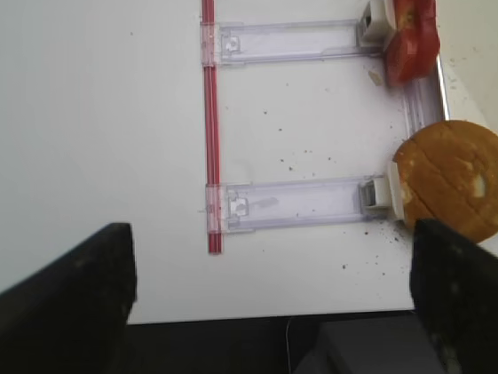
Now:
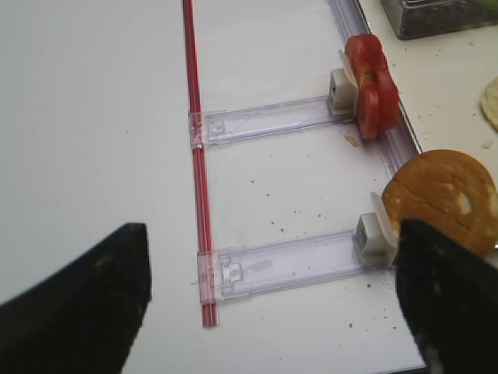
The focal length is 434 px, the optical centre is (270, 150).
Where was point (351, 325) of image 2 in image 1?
[344, 267]
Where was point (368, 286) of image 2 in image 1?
[366, 233]
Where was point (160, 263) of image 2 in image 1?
[168, 188]
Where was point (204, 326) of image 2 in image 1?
[210, 252]
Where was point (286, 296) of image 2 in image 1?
[287, 234]
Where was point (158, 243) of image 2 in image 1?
[166, 168]
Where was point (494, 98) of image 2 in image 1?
out of view
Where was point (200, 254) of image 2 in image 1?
[208, 186]
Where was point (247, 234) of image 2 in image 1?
[255, 170]
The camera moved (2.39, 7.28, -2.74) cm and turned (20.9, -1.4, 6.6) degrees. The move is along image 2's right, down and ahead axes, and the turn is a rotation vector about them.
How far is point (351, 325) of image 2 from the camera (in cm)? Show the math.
Match in image 1: (344, 267)
Lens distortion: small
With the camera's turn undone = (344, 267) rotated by (-20.9, 1.4, -6.6) degrees = (396, 453)
Parallax in y = 453 - 325 = 128 px
Pixels from centre = 453 - 150 = 303 px
Depth = (focal length × move down - pixels from centre × move ahead) / parallax = (434 × 7.28 - 303 × (-2.74)) / 128 = (3159.52 - (-830.22)) / 128 = 3989.74 / 128 = 31.2 cm
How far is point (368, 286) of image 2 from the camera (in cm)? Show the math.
Match in image 1: (366, 233)
Lens distortion: small
With the camera's turn undone = (366, 233) rotated by (-20.9, 1.4, -6.6) degrees = (413, 404)
Parallax in y = 404 - 286 = 118 px
Pixels from centre = 404 - 150 = 254 px
Depth = (focal length × move down - pixels from centre × move ahead) / parallax = (434 × 7.28 - 254 × (-2.74)) / 118 = (3159.52 - (-695.96)) / 118 = 3855.48 / 118 = 32.7 cm
